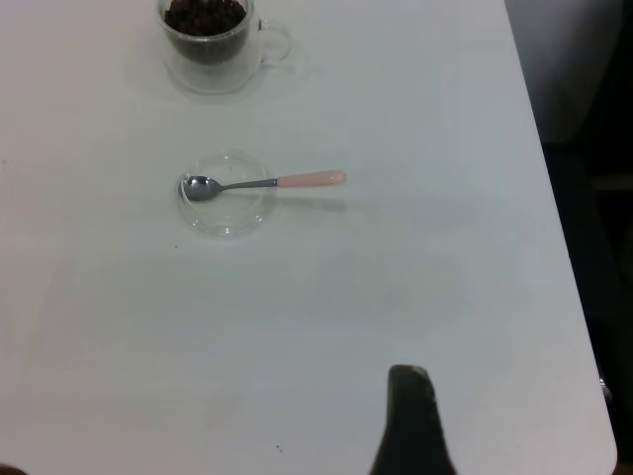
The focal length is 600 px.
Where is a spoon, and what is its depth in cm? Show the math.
Position in the image: (201, 188)
Edges: (182, 189), (342, 183)
Span in pixels = sqrt((342 - 182)^2 + (189 - 183)^2) = 160 px
Physical span: about 14.0 cm
Distance = focal length * physical span / span in pixels = 600 * 14.0 / 160 = 52.5 cm
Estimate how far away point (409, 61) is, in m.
0.61
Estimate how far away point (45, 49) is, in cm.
60.0
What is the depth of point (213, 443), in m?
0.43
